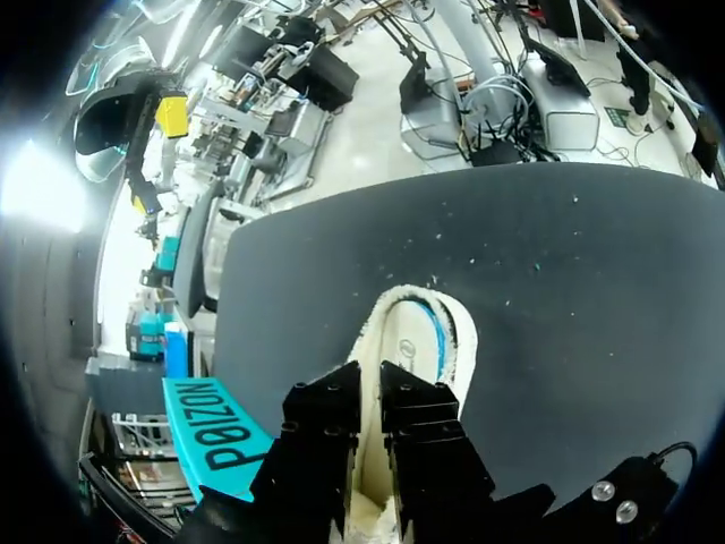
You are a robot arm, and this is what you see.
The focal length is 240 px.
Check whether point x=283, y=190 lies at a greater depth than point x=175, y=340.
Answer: Yep
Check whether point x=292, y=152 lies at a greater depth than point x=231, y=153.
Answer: Nope
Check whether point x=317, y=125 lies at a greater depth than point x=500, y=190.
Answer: Yep
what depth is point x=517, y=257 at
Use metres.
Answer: 0.16 metres
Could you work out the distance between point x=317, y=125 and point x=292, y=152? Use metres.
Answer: 0.30 metres
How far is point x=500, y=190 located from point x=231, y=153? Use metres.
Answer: 3.94 metres
